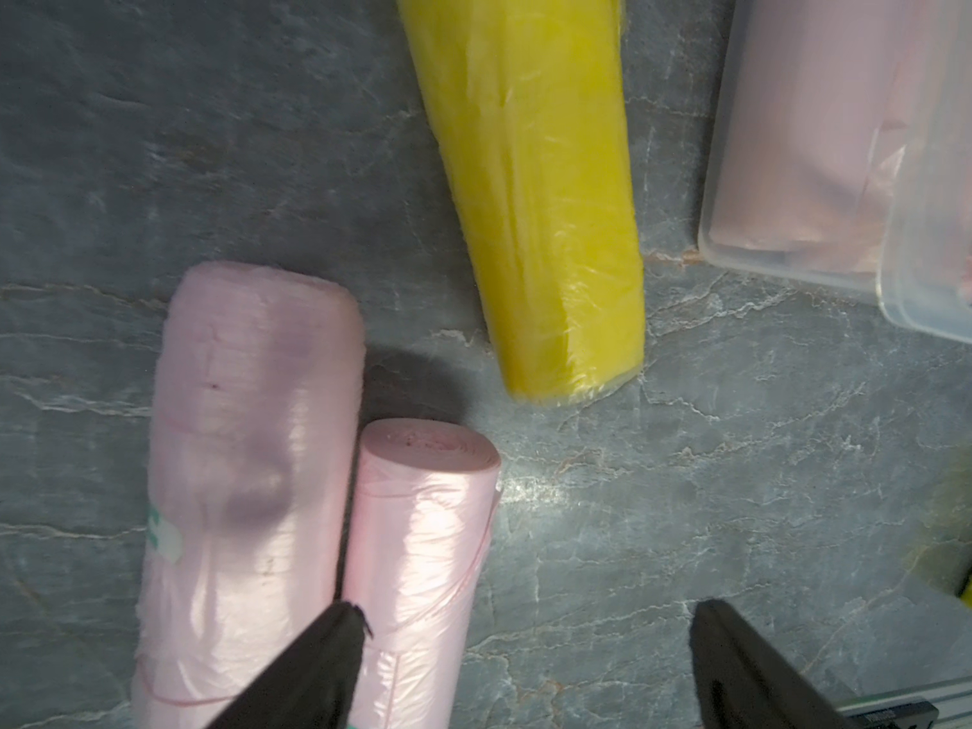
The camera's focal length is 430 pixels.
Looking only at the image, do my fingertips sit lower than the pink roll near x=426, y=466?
Yes
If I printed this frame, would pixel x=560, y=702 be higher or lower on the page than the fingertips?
Lower
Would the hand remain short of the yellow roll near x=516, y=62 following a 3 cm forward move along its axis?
Yes
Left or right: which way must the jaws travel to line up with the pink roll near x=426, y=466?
left
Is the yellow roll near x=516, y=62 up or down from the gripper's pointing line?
up
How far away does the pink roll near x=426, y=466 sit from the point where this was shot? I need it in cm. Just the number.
13.1
